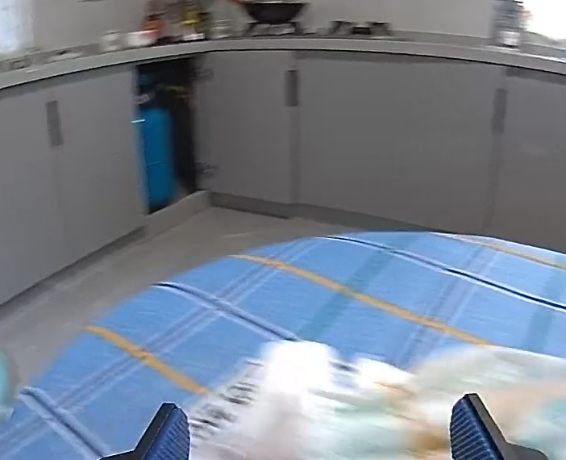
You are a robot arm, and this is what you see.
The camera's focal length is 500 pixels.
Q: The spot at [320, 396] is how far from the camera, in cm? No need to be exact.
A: About 17 cm
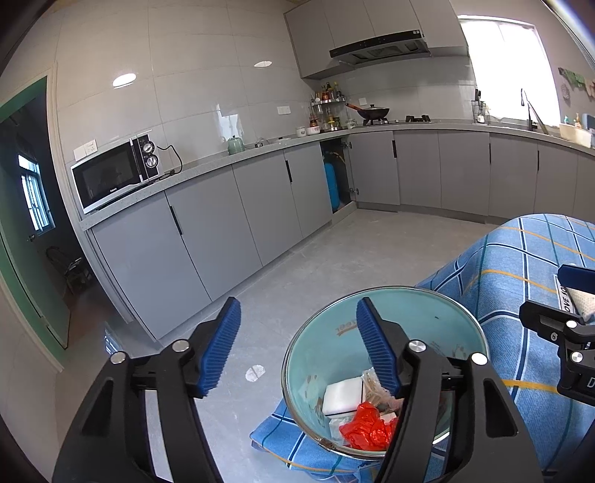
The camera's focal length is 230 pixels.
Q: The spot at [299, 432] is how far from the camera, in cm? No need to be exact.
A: About 30 cm
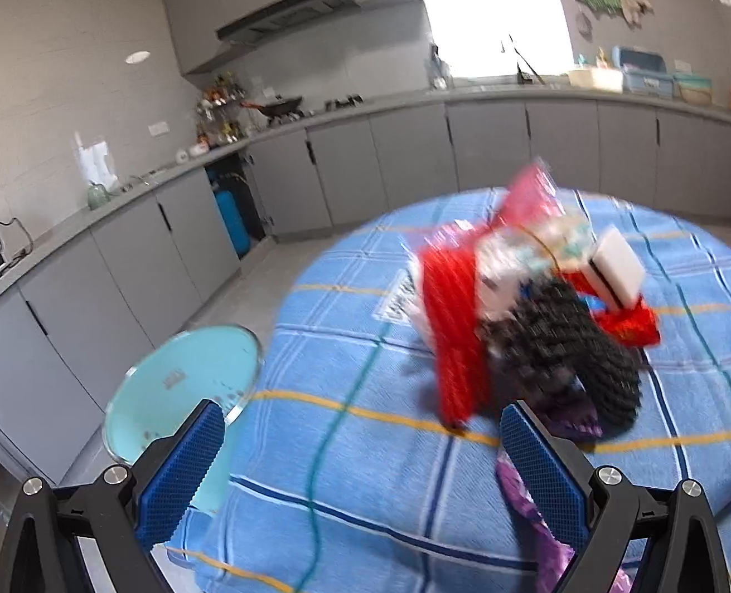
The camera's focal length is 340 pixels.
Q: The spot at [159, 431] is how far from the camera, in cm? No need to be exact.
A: About 38 cm
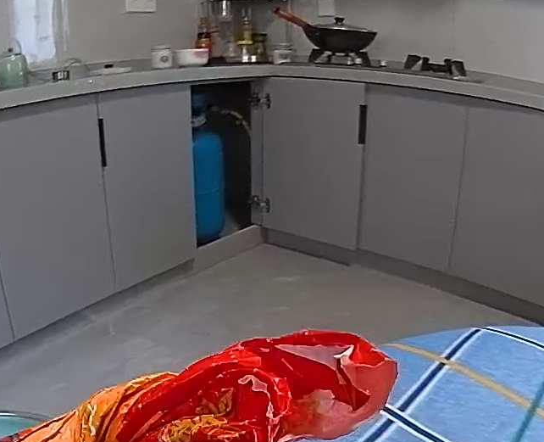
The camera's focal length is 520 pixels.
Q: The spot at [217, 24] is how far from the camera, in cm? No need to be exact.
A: About 251 cm
